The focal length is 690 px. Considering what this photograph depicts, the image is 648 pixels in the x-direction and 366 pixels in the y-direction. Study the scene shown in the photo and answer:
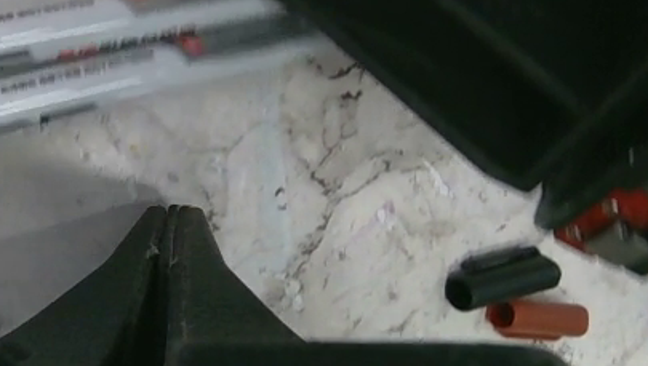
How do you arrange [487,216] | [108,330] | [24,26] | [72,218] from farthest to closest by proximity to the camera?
[487,216], [72,218], [24,26], [108,330]

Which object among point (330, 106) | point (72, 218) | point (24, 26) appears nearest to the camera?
point (24, 26)

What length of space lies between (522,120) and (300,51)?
56 millimetres

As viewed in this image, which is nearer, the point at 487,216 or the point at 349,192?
the point at 349,192

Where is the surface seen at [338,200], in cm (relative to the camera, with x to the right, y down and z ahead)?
(0.3, 0.4, 18.4)

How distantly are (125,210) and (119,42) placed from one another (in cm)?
3.6

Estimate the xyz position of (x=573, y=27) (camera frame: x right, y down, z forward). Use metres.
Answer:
(0.037, -0.024, 0.112)

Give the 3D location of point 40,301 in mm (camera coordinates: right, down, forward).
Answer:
(-57, 24, 135)

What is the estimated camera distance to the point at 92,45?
0.412 feet

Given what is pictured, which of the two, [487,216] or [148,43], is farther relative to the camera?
[487,216]

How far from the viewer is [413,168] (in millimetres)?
200

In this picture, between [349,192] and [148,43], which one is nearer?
[148,43]

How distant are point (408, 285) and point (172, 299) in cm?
12.6

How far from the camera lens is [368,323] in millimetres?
201

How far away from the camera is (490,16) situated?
0.374 feet

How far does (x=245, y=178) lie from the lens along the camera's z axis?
16.3 cm

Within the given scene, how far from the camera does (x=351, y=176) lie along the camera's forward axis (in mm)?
185

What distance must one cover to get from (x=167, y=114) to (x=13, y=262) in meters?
0.04

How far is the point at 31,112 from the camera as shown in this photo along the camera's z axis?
0.394ft

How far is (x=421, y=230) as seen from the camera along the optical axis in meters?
0.21

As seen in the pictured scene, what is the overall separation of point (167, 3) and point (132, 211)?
0.04m

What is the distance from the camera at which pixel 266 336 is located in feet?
0.26

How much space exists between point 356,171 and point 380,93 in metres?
0.02
